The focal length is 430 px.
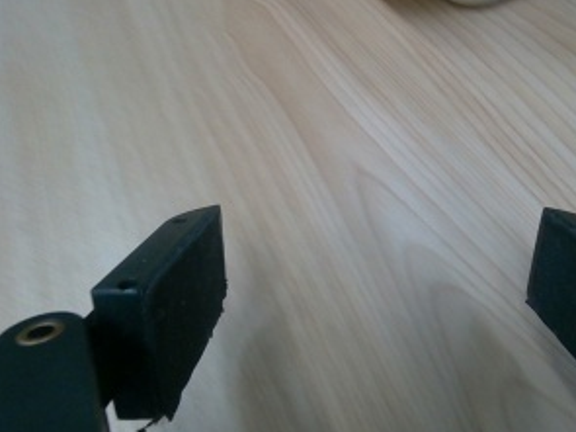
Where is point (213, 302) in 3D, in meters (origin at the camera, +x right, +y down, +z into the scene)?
(-0.015, 0.018, 0.093)

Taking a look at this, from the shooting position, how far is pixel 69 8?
213 millimetres

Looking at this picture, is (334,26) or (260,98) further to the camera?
(334,26)

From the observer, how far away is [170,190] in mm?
147

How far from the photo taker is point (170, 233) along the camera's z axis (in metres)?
0.085

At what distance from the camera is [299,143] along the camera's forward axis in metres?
0.153

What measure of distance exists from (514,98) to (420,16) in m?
0.062

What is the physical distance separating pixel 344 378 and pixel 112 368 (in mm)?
59

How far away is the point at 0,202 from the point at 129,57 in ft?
0.256

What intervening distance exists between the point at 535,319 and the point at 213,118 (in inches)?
5.03

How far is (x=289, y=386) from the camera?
0.109 metres

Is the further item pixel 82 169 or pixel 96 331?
pixel 82 169

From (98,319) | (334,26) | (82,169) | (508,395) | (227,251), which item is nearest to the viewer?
(98,319)

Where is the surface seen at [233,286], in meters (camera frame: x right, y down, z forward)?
(-0.015, 0.020, 0.125)

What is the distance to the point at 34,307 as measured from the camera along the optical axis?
5.08 inches

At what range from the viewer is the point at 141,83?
7.02 inches

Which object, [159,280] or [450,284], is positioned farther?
[450,284]

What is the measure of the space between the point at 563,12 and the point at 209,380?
8.34 inches

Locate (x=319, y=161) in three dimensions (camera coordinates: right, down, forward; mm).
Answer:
(11, -19, 147)

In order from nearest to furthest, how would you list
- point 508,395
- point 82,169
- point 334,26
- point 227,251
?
point 508,395 < point 227,251 < point 82,169 < point 334,26

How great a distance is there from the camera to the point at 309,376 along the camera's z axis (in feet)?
0.359

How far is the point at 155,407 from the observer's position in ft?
0.229
